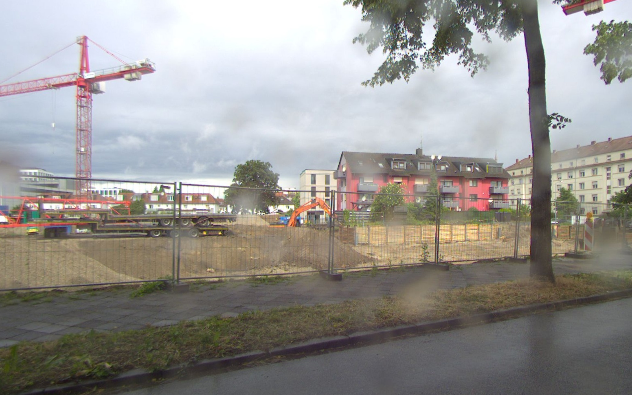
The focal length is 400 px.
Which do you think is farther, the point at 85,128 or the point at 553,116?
the point at 85,128

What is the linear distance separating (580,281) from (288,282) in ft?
20.0

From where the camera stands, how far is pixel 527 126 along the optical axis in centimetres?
788

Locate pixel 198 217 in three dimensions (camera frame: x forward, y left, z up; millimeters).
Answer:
(33026, 9493, -1605)

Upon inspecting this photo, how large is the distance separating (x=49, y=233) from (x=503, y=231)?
200 feet

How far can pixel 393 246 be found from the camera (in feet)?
144

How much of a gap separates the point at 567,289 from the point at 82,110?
92.9 meters

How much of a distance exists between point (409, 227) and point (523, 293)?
161 feet

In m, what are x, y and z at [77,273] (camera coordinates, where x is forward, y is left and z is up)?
(17.97, 10.42, -3.21)

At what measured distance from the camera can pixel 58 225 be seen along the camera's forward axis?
3114 cm

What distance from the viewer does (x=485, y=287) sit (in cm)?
767

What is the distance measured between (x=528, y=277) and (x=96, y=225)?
29.5 meters

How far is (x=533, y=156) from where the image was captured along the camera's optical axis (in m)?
7.94

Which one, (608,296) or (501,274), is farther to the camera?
(501,274)

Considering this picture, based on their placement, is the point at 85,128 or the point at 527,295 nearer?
the point at 527,295

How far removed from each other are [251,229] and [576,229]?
31059 mm

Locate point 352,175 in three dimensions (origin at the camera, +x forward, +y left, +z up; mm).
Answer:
(73160, -6778, 3816)

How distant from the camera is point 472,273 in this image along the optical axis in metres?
9.47

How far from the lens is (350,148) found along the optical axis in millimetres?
78829

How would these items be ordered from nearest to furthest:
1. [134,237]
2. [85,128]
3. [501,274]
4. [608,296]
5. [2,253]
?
[608,296]
[501,274]
[2,253]
[134,237]
[85,128]

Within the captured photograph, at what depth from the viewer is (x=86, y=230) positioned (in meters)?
35.5

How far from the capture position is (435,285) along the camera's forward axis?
812 centimetres

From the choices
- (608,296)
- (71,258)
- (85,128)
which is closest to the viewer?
(608,296)
